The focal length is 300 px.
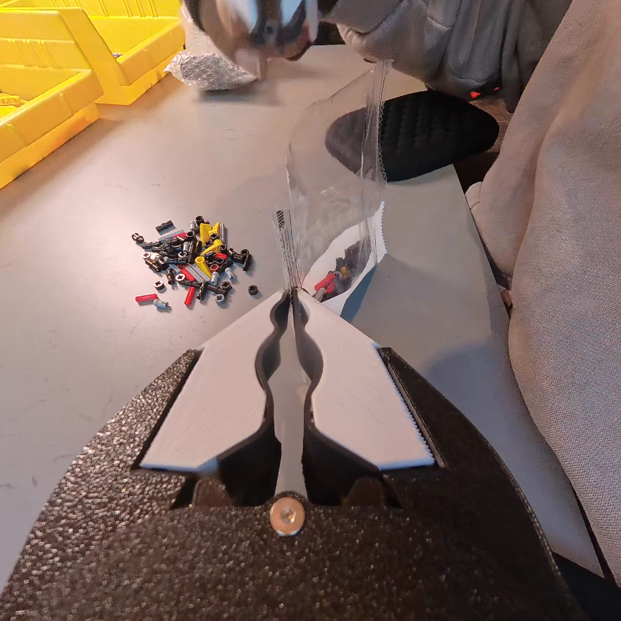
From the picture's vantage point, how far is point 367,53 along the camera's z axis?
0.31m

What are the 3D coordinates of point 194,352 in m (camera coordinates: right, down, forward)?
(-0.037, 0.013, 0.093)

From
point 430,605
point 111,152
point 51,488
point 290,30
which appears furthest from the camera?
point 111,152

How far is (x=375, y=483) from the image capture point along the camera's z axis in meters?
0.06

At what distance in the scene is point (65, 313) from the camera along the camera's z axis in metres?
0.22

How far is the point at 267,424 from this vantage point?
72mm

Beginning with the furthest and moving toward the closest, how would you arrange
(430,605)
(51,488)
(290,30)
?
(51,488)
(290,30)
(430,605)

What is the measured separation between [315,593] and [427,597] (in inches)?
0.63

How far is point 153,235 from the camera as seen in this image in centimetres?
27.4

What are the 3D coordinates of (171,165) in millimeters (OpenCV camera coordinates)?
(-160, -165, 344)

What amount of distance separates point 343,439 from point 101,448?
0.05 m

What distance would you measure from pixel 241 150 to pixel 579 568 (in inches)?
16.68

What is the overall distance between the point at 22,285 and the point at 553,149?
395 mm

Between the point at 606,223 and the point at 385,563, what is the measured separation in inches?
7.95

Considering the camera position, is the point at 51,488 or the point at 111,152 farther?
the point at 111,152

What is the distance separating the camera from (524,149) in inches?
9.13

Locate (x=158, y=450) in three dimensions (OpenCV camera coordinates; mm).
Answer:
(-34, 31, 64)

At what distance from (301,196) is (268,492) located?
15.4cm

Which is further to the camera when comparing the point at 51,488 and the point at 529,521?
the point at 51,488

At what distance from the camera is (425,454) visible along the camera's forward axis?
0.07m

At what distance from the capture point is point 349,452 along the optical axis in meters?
0.07

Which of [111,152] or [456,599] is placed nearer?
[456,599]

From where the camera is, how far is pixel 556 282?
0.586ft
